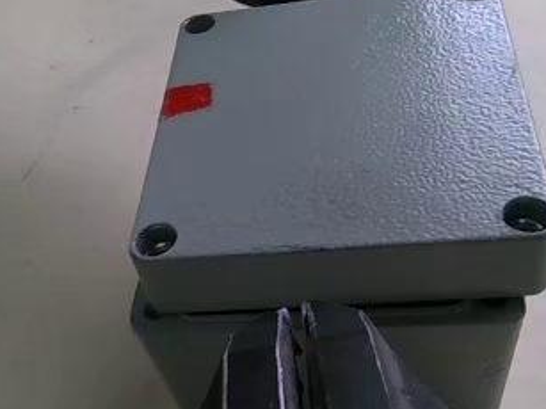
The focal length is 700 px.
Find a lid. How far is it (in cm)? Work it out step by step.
Position in the image: (347, 139)
Edges: (152, 156), (535, 137)
Span in the image = sqrt((535 - 152)**2 + (156 - 137)**2) = 383 px
Real span ~ 6.6 cm
Distance from the camera = focal length * real span / span in the image = 700 * 6.6 / 383 = 12.1 cm
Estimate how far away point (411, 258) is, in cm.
10.9
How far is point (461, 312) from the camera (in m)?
0.126
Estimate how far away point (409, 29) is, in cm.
13.7
